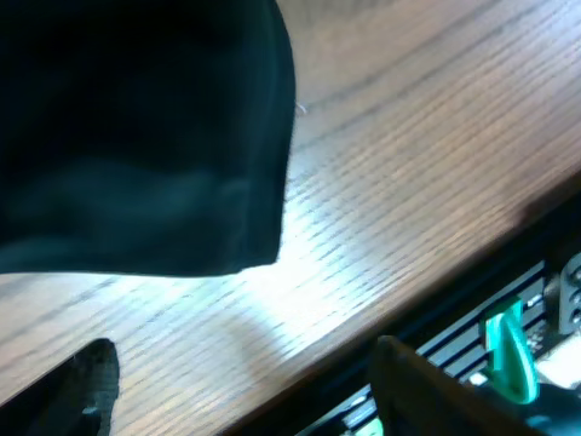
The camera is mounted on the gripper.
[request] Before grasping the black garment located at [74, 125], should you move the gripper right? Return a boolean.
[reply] false
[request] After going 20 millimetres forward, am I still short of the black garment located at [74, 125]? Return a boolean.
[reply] true
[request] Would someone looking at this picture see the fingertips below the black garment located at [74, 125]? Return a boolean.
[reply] true
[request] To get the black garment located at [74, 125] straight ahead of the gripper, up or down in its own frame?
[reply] up
